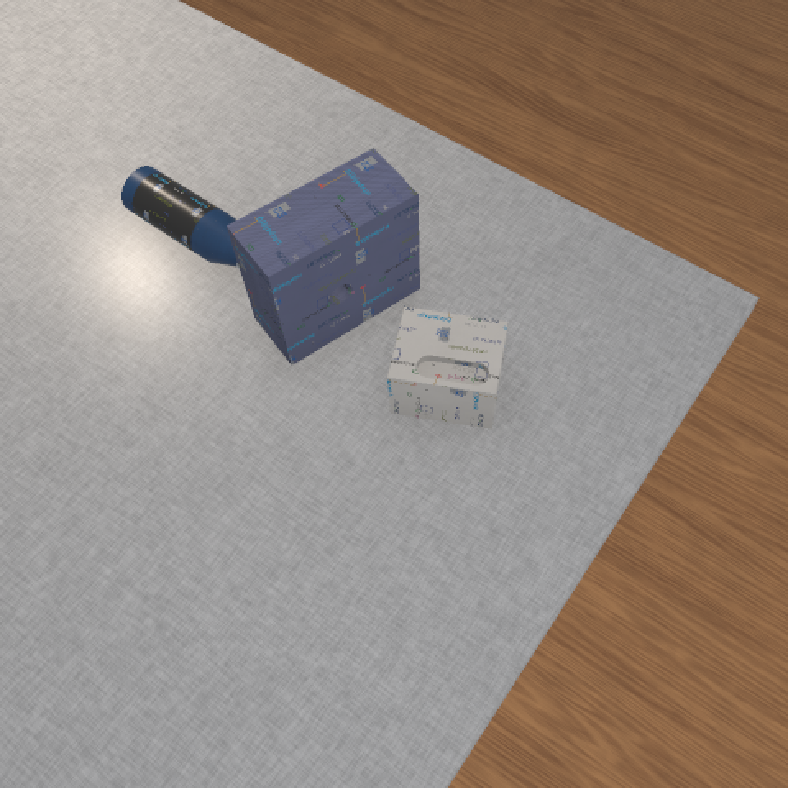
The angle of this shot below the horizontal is 60 deg.
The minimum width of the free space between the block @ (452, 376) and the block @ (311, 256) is 4 centimetres.
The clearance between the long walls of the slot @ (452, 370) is 2 centimetres.
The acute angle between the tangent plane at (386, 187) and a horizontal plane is 0 deg.
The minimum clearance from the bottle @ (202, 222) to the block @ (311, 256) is 3 centimetres.
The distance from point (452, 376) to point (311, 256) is 15 centimetres.
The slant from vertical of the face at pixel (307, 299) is 0 deg.
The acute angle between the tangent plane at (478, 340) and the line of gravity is 90 deg.
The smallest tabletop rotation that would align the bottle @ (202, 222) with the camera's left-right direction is 38 deg.
